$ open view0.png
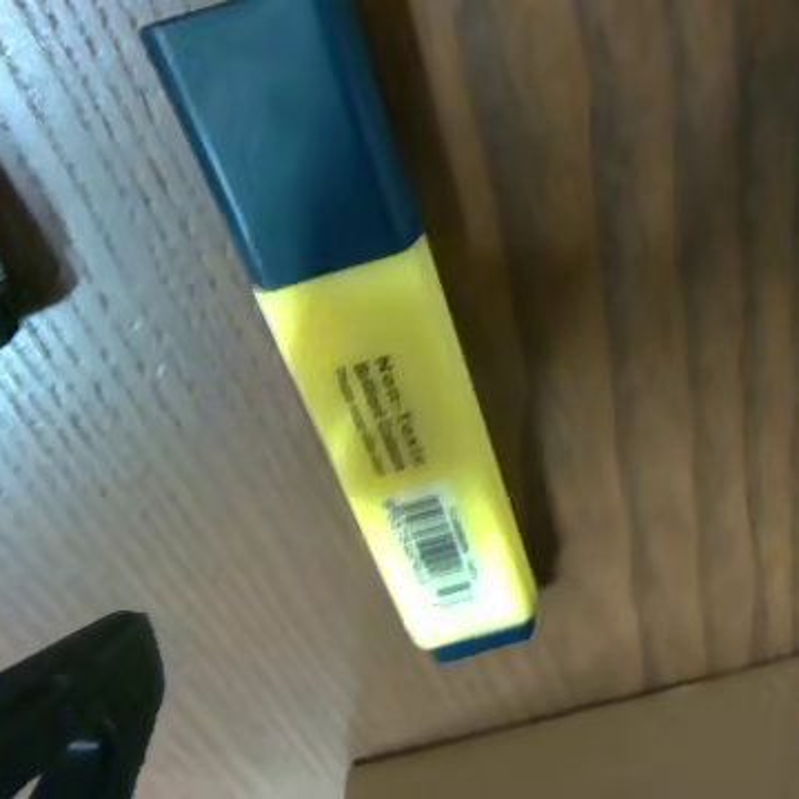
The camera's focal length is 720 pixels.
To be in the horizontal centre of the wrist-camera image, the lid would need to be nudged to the right.
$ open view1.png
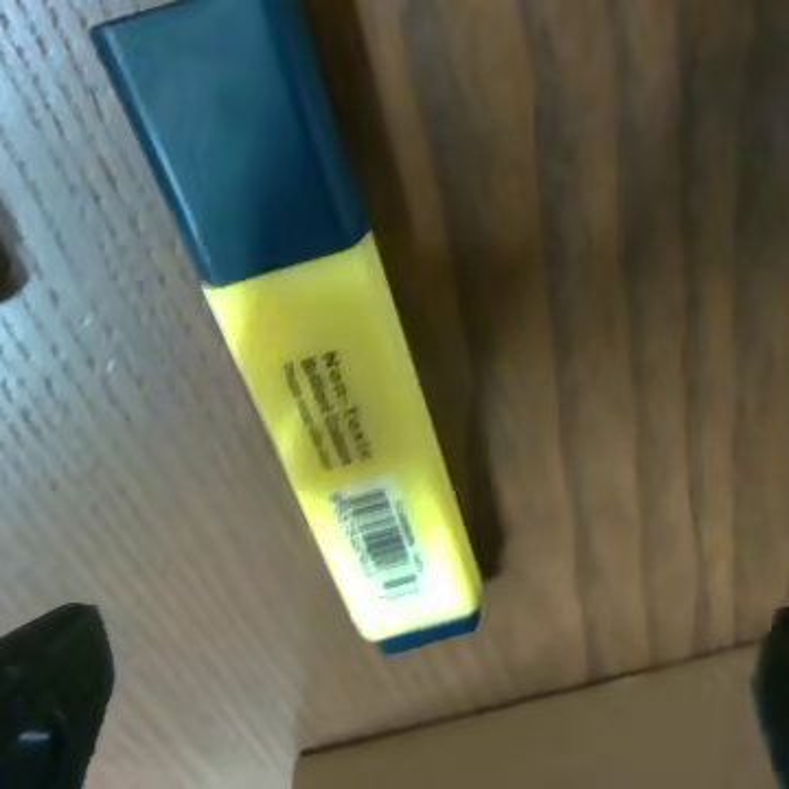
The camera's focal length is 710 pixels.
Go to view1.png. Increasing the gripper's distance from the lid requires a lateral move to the right.
